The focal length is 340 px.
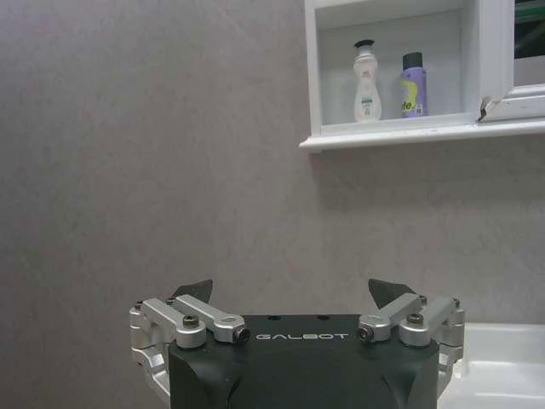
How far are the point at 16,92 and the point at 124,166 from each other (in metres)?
0.366

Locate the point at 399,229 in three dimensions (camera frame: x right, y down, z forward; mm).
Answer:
(253, 38, 678)

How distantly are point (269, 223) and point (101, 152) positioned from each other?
0.456m

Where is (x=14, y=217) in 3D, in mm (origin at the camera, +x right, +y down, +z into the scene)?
(-712, 17, 894)

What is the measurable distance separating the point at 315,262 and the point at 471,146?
384mm

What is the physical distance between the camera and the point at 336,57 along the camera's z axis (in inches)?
26.37

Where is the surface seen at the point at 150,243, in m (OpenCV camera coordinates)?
(-0.307, 0.079, 0.812)

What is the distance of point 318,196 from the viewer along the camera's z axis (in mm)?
709

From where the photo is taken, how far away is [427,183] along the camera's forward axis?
25.86 inches

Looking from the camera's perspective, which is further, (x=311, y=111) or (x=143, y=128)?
(x=143, y=128)

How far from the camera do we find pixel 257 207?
742 millimetres

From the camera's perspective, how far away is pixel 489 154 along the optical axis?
627 millimetres

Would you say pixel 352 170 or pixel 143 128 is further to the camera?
pixel 143 128

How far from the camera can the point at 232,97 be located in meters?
0.729

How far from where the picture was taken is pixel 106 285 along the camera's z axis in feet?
2.805

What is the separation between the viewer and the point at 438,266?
2.190ft

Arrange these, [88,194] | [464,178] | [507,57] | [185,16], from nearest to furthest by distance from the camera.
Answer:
[507,57], [464,178], [185,16], [88,194]

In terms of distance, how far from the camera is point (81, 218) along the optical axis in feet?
2.783

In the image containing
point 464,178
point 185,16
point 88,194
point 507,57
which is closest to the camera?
point 507,57

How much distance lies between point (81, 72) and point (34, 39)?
158mm

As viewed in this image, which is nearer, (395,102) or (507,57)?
(507,57)

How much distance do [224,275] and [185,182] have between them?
23.5 centimetres

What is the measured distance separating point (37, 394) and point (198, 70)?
1.020 metres
